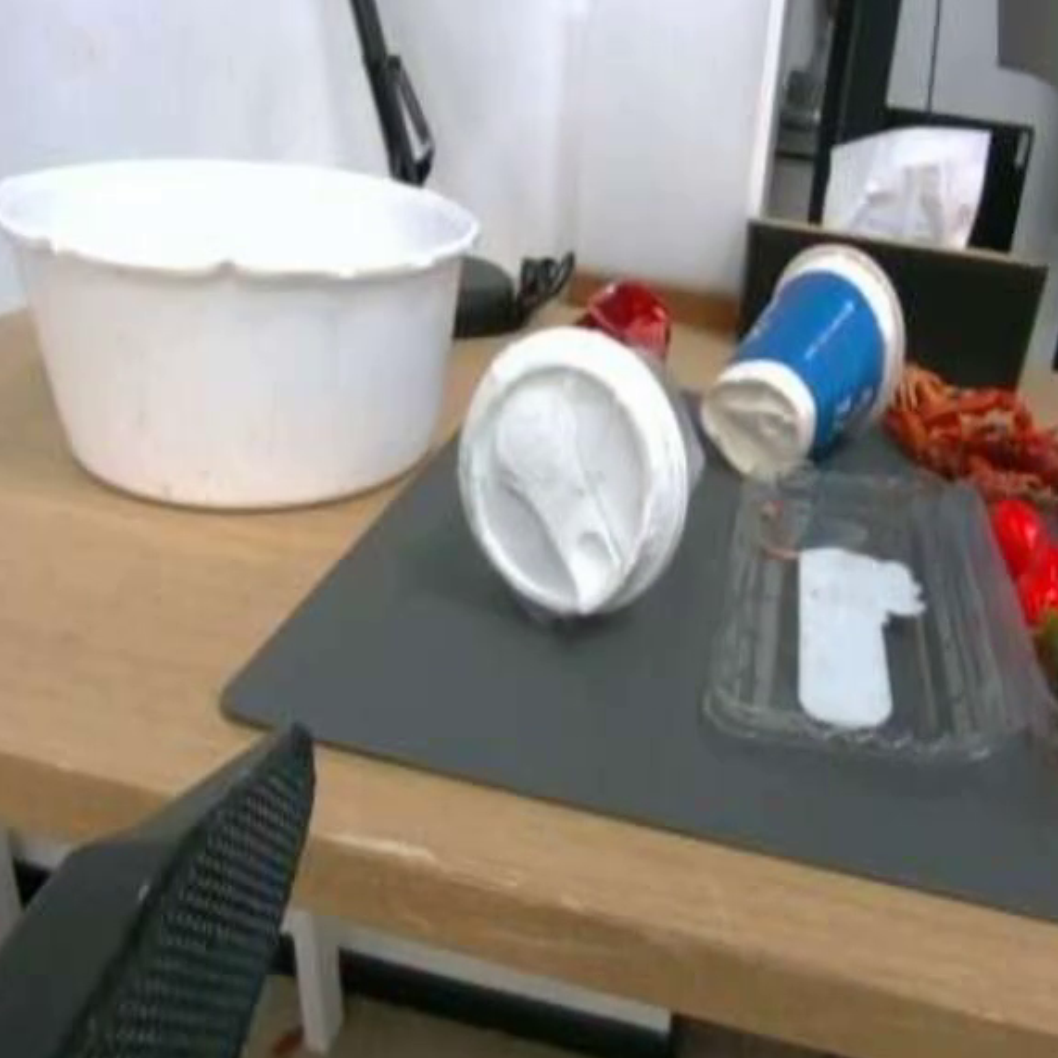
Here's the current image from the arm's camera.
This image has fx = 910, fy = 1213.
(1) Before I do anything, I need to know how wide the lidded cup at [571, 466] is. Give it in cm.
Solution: 9.1 cm
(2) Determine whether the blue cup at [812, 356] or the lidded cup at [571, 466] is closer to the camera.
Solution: the lidded cup
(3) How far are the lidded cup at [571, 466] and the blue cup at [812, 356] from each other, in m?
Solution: 0.212 m
